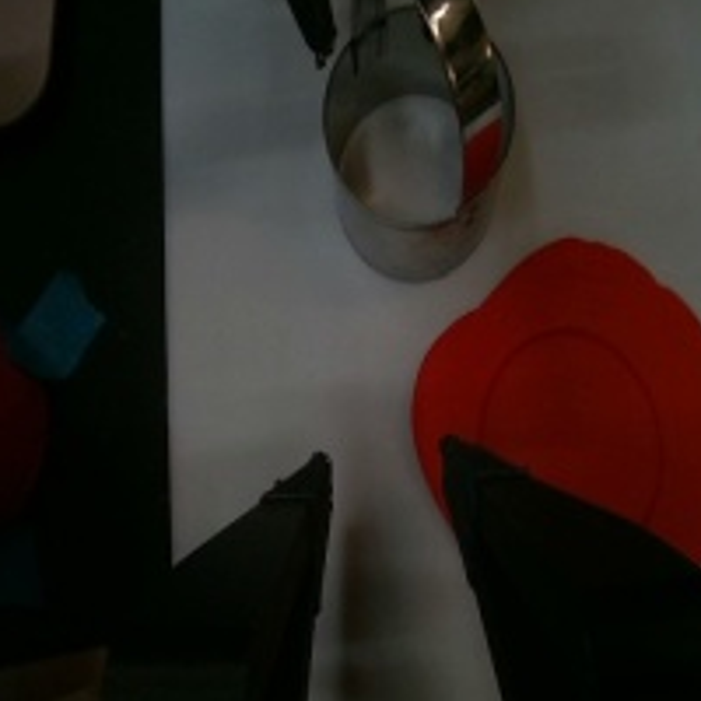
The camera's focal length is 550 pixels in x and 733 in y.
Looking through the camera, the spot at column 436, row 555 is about 6.5 inches away.
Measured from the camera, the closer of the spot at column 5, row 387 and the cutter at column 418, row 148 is the spot at column 5, row 387.
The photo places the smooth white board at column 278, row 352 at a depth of 7.3 inches.
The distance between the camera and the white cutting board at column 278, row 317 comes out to 7.4 inches.
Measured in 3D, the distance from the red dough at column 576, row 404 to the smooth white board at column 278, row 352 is 3.8 inches.
